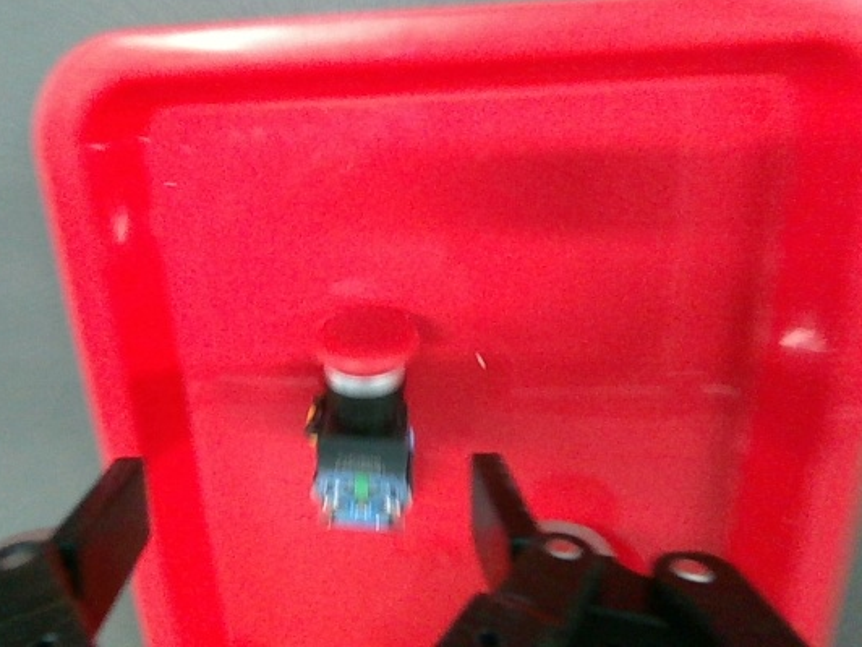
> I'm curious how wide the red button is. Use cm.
Approximately 3.7 centimetres.
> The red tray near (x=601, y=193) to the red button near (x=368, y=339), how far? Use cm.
My estimate is 9.5 centimetres.
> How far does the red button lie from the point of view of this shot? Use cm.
Approximately 23.0 centimetres.
